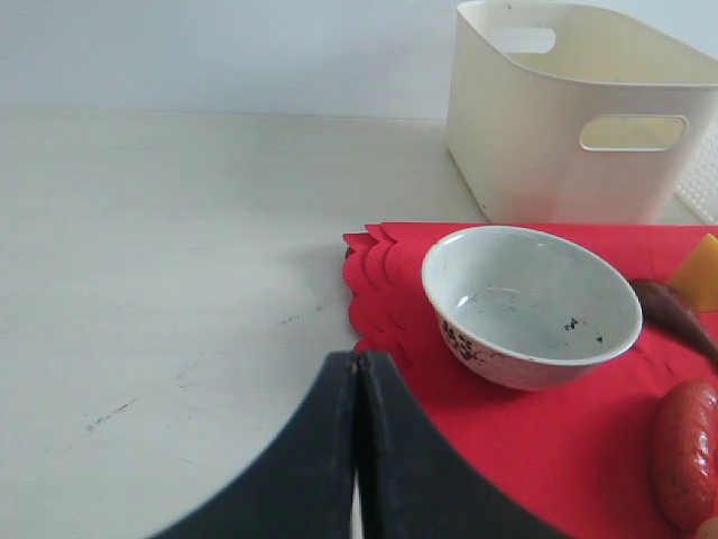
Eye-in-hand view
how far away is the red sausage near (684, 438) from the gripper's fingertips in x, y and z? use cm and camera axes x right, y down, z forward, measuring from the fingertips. 16.0, 6.4, 15.5
